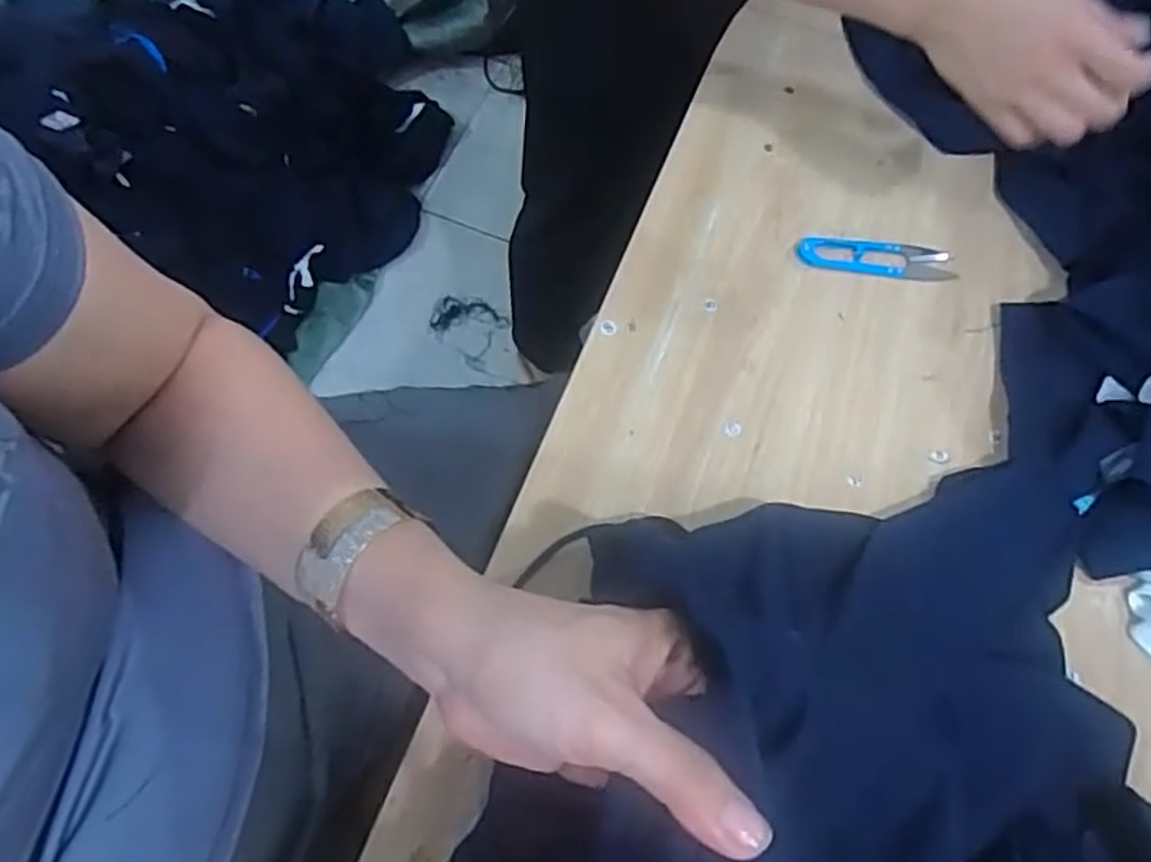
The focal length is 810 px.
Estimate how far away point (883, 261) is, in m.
0.611
